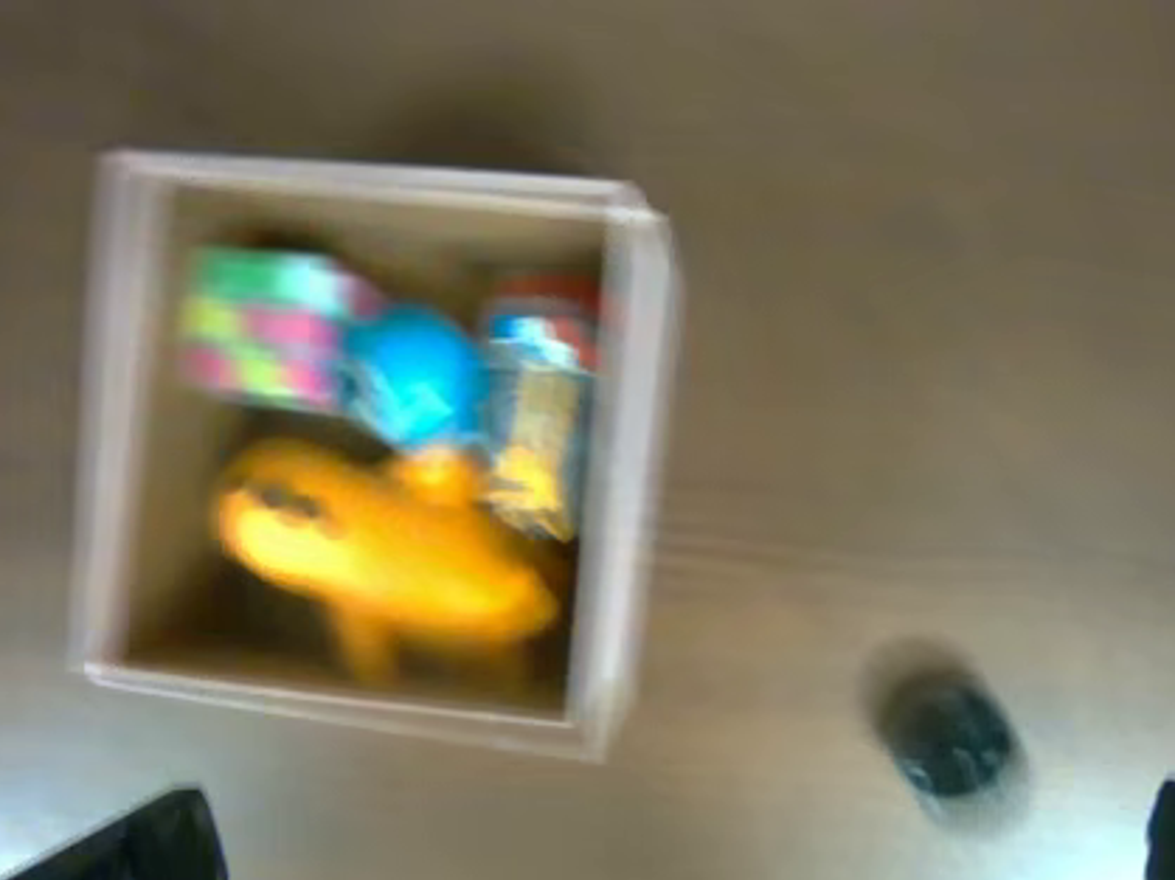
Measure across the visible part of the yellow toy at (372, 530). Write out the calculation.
Physical span ≈ 12.7 cm
Endpoints: (276, 438), (502, 654)
Span in pixels = √((502 - 276)² + (654 - 438)²) = 313 px
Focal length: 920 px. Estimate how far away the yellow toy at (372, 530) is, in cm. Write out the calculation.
Depth = focal length · physical span / span in pixels = 920 · 12.7 / 313 = 37.3 cm
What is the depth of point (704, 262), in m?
0.408
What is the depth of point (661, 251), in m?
0.386
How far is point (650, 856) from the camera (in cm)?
41.5
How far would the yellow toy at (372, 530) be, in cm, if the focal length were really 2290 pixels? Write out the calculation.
Depth = focal length · physical span / span in pixels = 2290 · 12.7 / 313 = 92.9 cm
